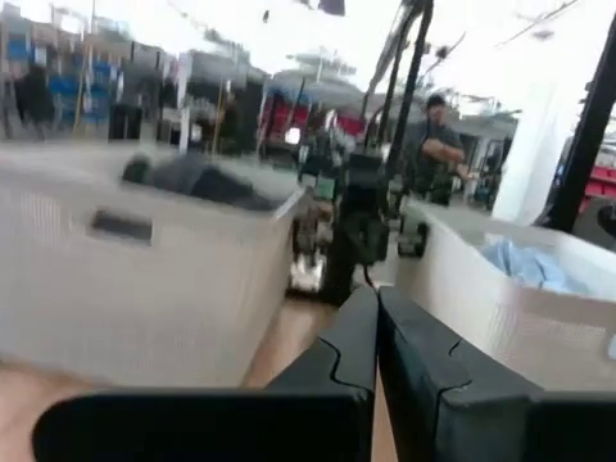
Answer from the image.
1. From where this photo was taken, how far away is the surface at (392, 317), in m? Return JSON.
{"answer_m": 0.085}
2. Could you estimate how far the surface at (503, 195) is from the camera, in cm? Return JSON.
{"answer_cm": 502.8}
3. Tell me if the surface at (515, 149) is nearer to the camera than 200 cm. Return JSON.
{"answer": false}
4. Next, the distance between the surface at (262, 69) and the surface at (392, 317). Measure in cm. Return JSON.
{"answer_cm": 578.0}
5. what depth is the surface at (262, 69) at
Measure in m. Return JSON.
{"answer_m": 5.437}
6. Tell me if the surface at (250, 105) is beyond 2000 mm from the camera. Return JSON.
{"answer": true}
